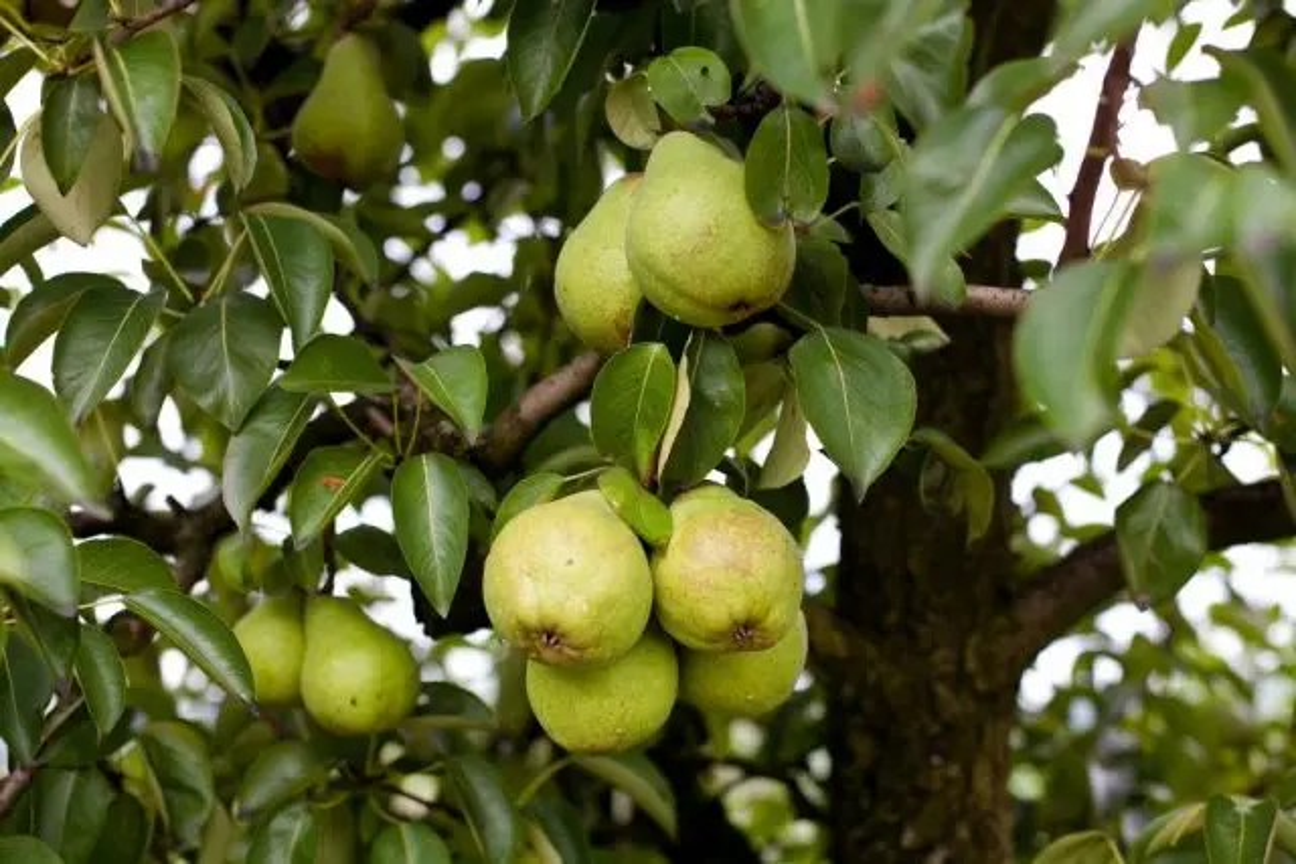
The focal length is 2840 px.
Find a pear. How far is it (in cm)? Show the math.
Position in the image: (703, 237)
Opposite edges: (657, 144), (744, 318)
Size in pixels = sqrt((744 - 657)^2 + (318 - 144)^2) = 195 px
Physical size: about 8.4 cm
Distance = focal length * physical size / size in pixels = 2840 * 8.4 / 195 = 122.3 cm
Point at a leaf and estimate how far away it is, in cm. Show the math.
Position in the image: (968, 181)
Opposite edges: (908, 264), (1033, 114)
Size in pixels = sqrt((1033 - 908)^2 + (264 - 114)^2) = 195 px
Physical size: about 6.7 cm
Distance = focal length * physical size / size in pixels = 2840 * 6.7 / 195 = 97.6 cm
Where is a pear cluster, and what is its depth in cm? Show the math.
Position in the image: (649, 616)
Opposite edges: (491, 620), (798, 612)
Size in pixels = sqrt((798 - 491)^2 + (620 - 612)^2) = 307 px
Physical size: about 13.3 cm
Distance = focal length * physical size / size in pixels = 2840 * 13.3 / 307 = 123.0 cm
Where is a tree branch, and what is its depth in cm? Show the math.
Position in the image: (1098, 152)
Opposite edges: (1066, 262), (1130, 37)
Size in pixels = sqrt((1130 - 1066)^2 + (262 - 37)^2) = 234 px
Physical size: about 9.3 cm
Distance = focal length * physical size / size in pixels = 2840 * 9.3 / 234 = 112.9 cm
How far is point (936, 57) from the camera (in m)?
1.109
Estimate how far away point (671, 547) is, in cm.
124.1
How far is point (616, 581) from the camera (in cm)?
120.4
